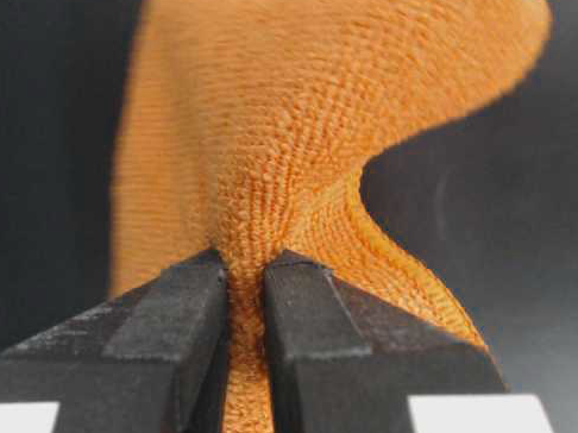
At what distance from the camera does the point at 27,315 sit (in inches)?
10.17

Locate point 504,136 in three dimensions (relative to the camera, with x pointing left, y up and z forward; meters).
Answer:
(-0.077, 0.029, 0.273)

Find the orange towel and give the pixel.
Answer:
[299,123]

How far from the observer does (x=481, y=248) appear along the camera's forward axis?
0.277 m

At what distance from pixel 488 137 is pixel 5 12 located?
0.170 meters

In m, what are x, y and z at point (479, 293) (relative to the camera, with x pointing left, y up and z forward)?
(-0.070, -0.028, 0.279)

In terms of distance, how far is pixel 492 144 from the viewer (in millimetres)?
273

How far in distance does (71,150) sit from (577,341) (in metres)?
0.194

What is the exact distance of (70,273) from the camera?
256mm

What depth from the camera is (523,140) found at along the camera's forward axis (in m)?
0.273

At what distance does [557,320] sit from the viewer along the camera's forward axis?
280 millimetres

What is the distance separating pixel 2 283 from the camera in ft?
0.845

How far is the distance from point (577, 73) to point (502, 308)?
88mm

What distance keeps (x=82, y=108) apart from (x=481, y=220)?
145mm

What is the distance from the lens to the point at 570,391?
285mm
